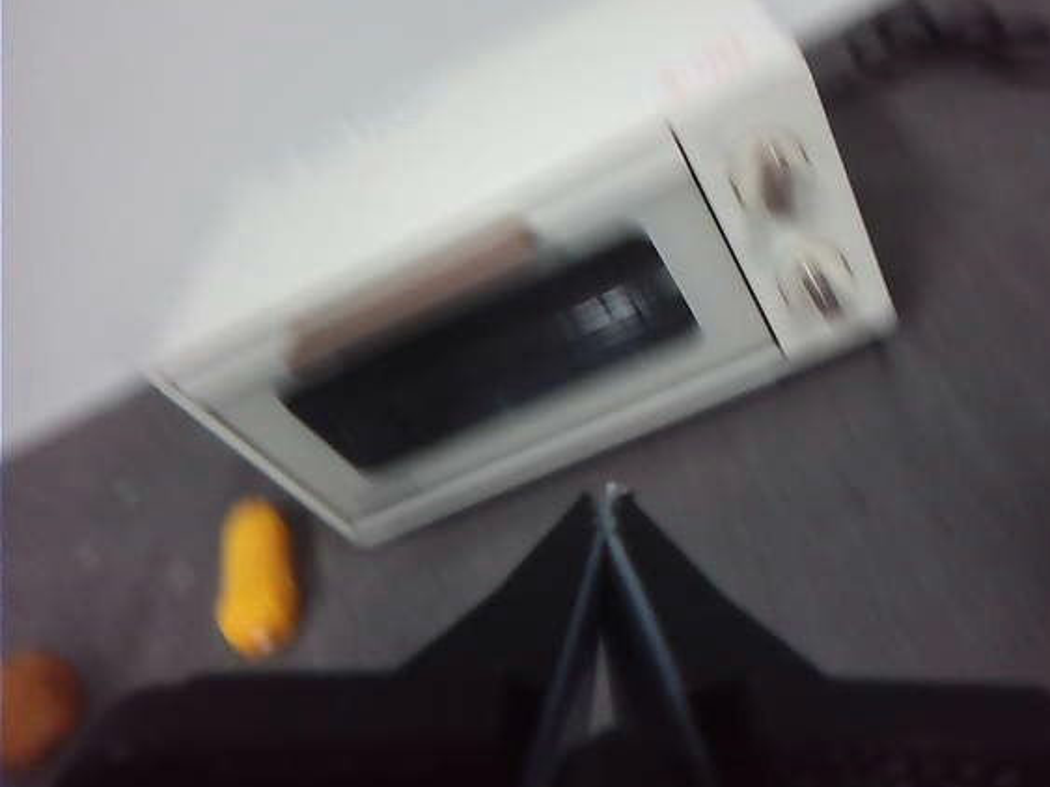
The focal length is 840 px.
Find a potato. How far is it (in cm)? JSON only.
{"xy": [34, 705], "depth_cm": 54.6}
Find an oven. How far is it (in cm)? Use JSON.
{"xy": [525, 297], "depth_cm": 42.9}
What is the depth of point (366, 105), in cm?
79.1
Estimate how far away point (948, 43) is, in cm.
65.4
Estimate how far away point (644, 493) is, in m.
0.495
